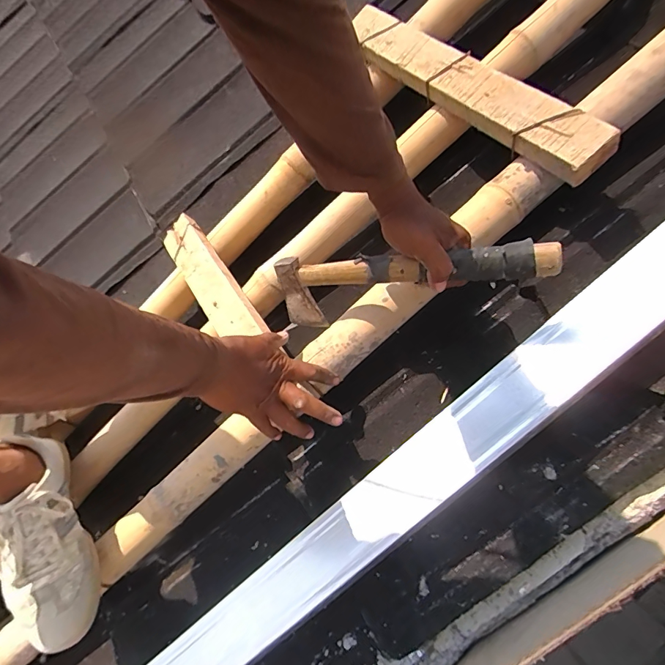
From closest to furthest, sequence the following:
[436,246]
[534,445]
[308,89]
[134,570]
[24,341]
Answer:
[24,341]
[308,89]
[436,246]
[534,445]
[134,570]

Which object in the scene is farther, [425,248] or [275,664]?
[275,664]

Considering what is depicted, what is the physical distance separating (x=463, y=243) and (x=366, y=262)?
10.6 centimetres

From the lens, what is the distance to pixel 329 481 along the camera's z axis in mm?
545

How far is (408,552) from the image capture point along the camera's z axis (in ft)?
1.596

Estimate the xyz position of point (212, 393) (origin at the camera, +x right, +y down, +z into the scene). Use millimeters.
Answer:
(-122, 62, 418)

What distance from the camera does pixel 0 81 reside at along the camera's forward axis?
1423 mm

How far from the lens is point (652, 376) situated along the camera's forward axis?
0.422m

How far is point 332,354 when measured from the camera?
52.5cm

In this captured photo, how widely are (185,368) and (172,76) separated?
95.0 centimetres

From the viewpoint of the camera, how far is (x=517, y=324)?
0.506 m

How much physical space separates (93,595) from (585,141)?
2.593 feet

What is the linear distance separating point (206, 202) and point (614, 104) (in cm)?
66.0

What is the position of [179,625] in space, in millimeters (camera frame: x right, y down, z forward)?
(-214, 409, 575)

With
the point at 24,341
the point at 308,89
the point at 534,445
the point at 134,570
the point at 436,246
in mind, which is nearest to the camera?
the point at 24,341

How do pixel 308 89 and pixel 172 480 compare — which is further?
pixel 172 480

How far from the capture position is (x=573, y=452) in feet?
1.486

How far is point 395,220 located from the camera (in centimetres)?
42.5

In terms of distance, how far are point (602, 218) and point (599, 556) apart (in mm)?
377

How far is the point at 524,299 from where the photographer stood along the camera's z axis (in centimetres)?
51.4

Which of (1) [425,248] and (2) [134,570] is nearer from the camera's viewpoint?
(1) [425,248]

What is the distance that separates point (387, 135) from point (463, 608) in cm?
49.9

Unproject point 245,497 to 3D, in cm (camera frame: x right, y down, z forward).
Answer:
(-12.7, 24.2, 60.3)
